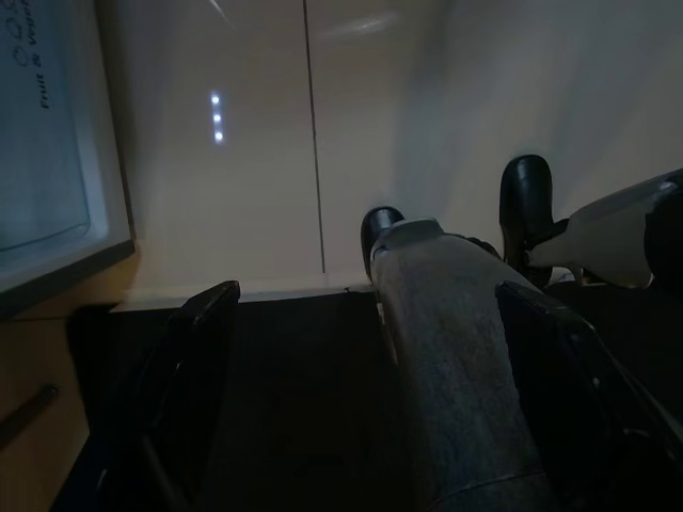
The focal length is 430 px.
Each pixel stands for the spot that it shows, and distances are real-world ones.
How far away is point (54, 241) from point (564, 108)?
1.976 feet

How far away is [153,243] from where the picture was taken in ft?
1.901

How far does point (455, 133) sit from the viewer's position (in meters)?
0.556

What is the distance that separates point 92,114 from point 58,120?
3.9 centimetres

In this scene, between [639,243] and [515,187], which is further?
[515,187]

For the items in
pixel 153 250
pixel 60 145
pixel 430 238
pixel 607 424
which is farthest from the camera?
pixel 153 250

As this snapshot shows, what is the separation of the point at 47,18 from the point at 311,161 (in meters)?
0.308

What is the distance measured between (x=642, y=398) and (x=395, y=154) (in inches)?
20.48

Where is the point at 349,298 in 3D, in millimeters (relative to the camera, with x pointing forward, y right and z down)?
(633, 11, 62)

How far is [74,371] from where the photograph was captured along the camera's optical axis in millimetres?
639

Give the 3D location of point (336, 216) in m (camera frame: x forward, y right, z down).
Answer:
(0.584, -0.008, -0.055)

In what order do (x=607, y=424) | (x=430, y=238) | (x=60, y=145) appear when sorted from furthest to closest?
(x=60, y=145)
(x=430, y=238)
(x=607, y=424)

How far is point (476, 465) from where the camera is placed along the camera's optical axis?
0.099m

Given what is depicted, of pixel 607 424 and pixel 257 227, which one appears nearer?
pixel 607 424

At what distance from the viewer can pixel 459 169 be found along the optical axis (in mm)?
570

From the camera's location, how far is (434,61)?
20.87 inches

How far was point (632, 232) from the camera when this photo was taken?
0.322 meters

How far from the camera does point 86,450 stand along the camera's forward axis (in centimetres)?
6.3

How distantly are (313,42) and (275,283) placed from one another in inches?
12.63

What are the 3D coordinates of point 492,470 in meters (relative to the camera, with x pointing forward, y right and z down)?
(0.096, 0.034, 0.049)

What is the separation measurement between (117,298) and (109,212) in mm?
179

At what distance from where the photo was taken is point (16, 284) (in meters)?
0.325

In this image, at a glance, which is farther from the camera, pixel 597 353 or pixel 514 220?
pixel 514 220
